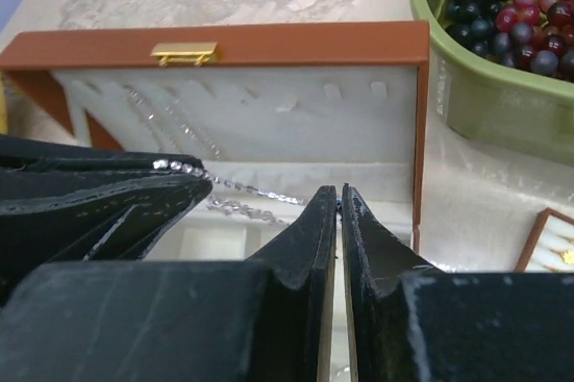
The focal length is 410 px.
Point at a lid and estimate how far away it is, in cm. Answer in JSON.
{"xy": [323, 98], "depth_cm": 23.2}
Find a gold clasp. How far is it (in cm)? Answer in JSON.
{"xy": [170, 53], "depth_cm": 19.4}
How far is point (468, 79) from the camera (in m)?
0.258
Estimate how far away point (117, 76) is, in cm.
23.7
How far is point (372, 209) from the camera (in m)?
0.323
